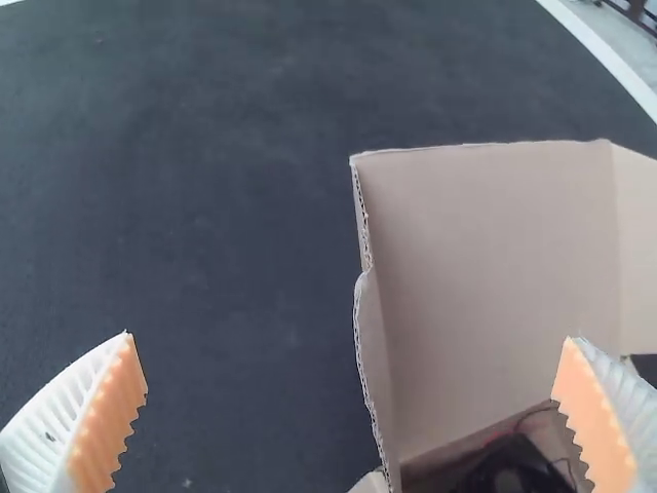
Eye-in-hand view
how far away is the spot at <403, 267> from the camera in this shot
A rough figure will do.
0.22 m.
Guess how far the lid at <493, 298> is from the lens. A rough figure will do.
0.24 m.
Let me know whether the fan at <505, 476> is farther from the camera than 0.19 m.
Yes.
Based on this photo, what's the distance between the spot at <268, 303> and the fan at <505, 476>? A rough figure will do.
0.19 m.
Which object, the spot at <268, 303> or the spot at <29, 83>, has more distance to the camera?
The spot at <29, 83>.
